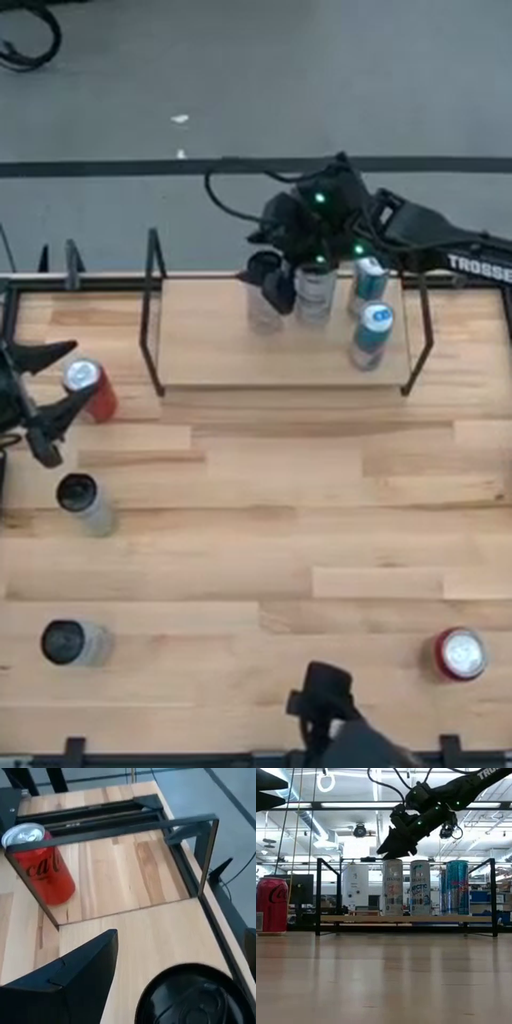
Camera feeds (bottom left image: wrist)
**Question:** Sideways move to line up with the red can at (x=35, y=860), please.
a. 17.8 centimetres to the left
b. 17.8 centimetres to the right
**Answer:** a.

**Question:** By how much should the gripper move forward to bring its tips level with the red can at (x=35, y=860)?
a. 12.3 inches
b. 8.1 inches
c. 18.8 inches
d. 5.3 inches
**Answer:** b.

